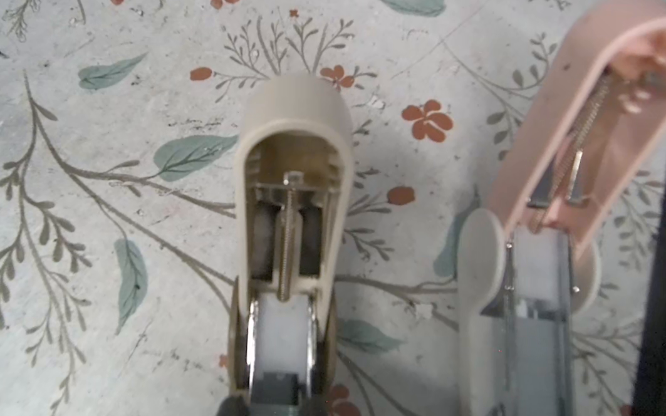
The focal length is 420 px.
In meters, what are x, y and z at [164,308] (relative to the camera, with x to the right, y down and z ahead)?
(-0.053, 0.029, 0.127)

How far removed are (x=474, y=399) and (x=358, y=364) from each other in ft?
0.104

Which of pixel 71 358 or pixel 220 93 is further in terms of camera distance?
pixel 220 93

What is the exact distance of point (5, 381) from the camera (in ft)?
0.377

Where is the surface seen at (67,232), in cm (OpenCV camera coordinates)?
(-8.8, 0.8, 12.9)

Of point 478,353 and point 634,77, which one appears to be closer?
point 634,77

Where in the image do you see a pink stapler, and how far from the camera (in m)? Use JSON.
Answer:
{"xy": [535, 337], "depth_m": 0.123}

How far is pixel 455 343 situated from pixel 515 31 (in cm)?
11.5

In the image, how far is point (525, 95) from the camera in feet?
0.543

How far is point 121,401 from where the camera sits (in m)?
0.118

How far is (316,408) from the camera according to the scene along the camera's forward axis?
8.9 centimetres

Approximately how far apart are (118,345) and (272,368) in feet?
0.168

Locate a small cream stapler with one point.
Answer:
(297, 121)

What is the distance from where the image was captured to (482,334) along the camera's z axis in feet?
0.423

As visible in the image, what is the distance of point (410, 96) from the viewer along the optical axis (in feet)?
0.522

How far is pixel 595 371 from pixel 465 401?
42 millimetres

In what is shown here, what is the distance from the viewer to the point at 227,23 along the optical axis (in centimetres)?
15.8

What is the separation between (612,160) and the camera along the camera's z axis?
0.372 ft

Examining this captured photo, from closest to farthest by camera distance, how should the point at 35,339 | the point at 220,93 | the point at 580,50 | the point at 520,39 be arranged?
the point at 580,50 → the point at 35,339 → the point at 220,93 → the point at 520,39
